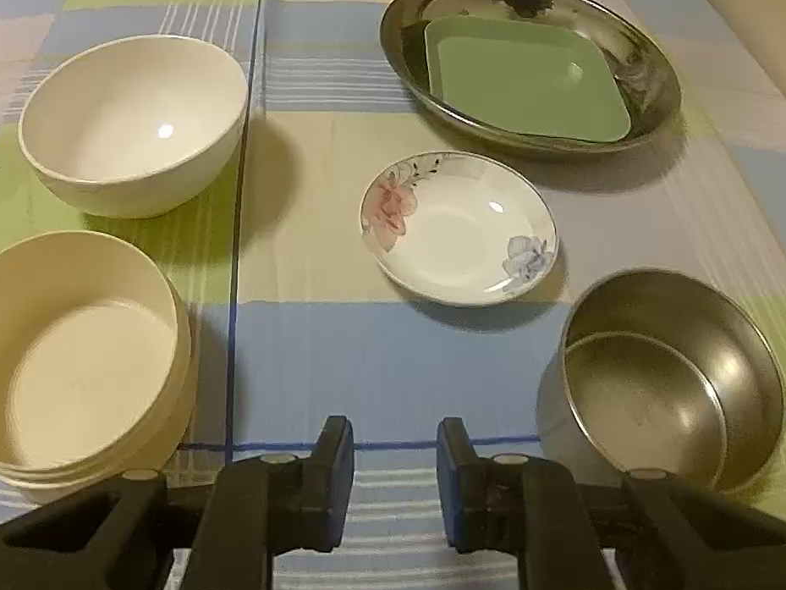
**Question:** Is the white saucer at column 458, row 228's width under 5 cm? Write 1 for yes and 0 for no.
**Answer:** 0

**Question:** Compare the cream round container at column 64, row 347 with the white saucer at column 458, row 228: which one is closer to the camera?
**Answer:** cream round container

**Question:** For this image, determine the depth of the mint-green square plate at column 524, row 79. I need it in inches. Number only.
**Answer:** 17.2

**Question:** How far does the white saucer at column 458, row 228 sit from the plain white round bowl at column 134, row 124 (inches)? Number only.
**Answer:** 7.8

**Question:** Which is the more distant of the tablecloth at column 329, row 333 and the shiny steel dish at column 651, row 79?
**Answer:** shiny steel dish

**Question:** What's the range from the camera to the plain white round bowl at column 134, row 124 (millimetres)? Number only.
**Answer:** 341

